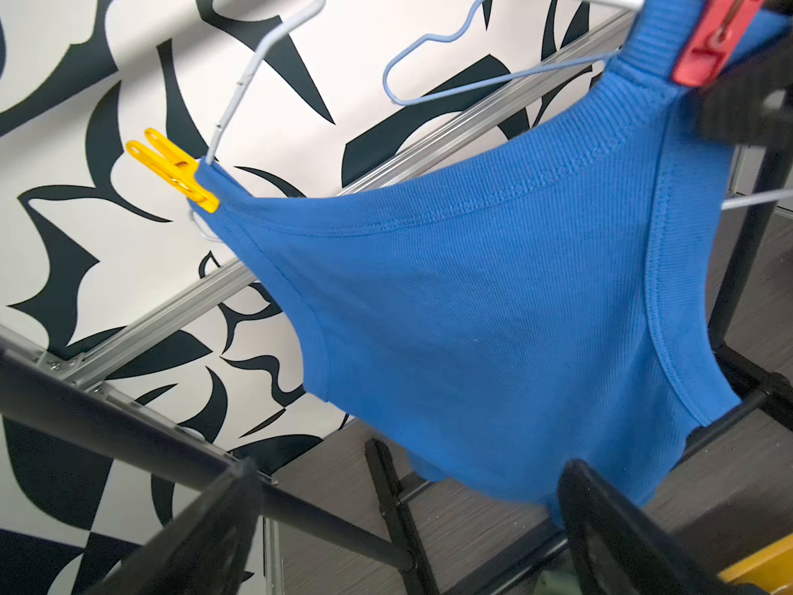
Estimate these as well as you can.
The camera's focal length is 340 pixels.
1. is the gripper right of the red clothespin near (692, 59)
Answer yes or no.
no
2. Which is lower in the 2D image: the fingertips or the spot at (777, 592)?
the spot at (777, 592)
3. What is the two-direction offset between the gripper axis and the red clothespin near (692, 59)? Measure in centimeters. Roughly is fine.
right: 9, up: 10
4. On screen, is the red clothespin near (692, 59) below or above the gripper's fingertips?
above
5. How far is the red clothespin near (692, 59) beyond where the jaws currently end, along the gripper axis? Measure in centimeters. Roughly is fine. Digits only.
7
